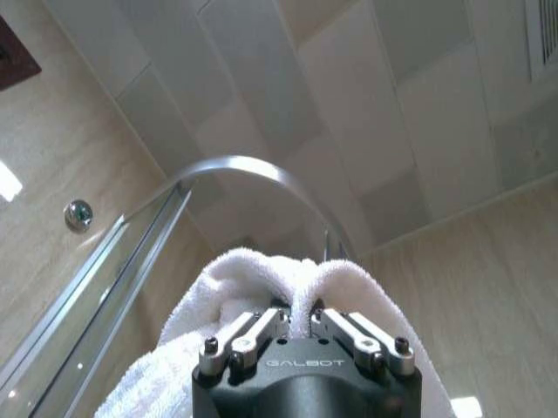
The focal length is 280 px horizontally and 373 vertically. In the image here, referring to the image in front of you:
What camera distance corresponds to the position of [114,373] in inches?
41.40

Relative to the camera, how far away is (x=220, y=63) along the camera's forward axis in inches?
47.62

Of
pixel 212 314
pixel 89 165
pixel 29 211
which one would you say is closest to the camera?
pixel 212 314

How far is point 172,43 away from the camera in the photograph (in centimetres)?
120.7

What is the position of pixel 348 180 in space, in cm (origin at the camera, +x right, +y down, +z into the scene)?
(32.1, -11.5, 136.4)

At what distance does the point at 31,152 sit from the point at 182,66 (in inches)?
23.90

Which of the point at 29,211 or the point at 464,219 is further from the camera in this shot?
the point at 464,219

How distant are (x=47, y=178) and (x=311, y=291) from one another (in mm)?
1232

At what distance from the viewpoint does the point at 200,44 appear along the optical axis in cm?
118.9

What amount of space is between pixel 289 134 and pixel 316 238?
1.475 feet

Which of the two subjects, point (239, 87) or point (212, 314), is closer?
point (212, 314)

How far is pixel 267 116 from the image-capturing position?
1.28 m

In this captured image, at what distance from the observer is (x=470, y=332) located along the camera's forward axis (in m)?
1.04

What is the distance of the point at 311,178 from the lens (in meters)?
1.38

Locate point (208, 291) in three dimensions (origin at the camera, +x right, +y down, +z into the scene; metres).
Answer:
(-0.054, 0.044, 0.214)

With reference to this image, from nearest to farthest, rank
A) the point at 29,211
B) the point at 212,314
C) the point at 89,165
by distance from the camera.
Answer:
the point at 212,314 → the point at 29,211 → the point at 89,165

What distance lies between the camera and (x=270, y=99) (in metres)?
1.24

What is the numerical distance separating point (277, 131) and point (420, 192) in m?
0.70

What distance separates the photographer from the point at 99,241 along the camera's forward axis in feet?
3.71

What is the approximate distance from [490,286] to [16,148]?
5.831ft

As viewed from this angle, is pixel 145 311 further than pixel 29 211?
Yes

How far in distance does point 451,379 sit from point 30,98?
1.71 meters

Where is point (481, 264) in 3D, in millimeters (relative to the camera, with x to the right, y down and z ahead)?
(824, 160, 1163)
